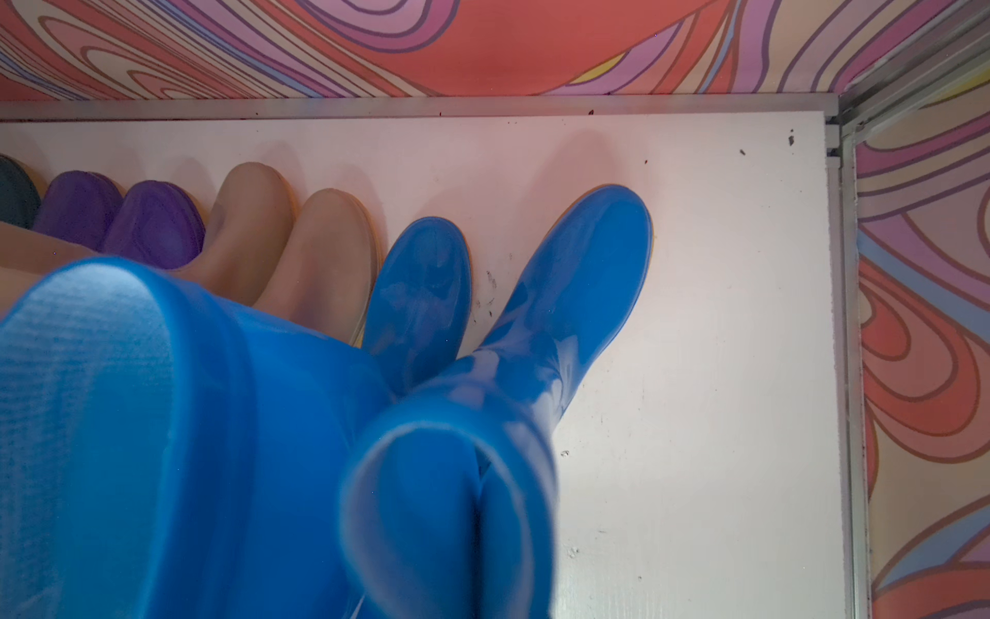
If the arm picks up the glossy purple rubber boot located at (156, 233) and sets it down on the paper-stuffed beige rubber boot located at (317, 293), is its sideways motion in the image rightward?
yes
Suppose a detector swapped the horizontal pixel positions of the glossy purple rubber boot located at (156, 233) and the paper-stuffed beige rubber boot located at (317, 293), with x growing rightward. Would the x-value it gives the paper-stuffed beige rubber boot located at (317, 293) be too large or too small?
too small
